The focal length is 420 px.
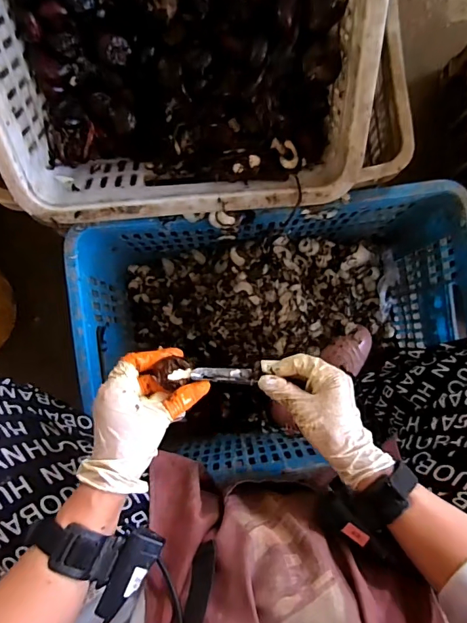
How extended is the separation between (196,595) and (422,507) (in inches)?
8.41

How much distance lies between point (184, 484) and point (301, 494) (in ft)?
0.417

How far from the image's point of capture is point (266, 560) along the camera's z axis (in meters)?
0.364

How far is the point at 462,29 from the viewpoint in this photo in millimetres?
818

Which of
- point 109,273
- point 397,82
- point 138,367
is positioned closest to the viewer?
point 138,367

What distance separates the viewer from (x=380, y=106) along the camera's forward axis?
56.8cm

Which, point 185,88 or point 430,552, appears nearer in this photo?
point 430,552

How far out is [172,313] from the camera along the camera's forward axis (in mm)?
718

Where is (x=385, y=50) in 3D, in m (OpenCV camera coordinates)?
(0.187, -0.314, 0.523)

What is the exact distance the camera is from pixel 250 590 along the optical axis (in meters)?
0.341

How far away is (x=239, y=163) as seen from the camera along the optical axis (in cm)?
48.6

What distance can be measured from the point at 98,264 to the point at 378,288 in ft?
1.528

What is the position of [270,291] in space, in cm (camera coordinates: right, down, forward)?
(5.9, -2.8, 64.6)

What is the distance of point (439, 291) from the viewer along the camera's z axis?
59.1 cm

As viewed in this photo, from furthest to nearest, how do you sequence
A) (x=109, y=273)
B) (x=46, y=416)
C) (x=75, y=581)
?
1. (x=109, y=273)
2. (x=46, y=416)
3. (x=75, y=581)

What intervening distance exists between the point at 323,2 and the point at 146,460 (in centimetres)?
44.6

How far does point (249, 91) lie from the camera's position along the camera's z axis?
18.15 inches

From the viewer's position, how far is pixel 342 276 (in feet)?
2.390

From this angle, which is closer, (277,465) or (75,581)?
(75,581)

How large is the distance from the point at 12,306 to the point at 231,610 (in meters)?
0.632

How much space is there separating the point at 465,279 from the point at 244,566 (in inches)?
17.05

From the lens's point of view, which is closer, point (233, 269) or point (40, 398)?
point (40, 398)

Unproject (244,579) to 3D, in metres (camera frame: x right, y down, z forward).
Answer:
(0.010, 0.232, 0.346)
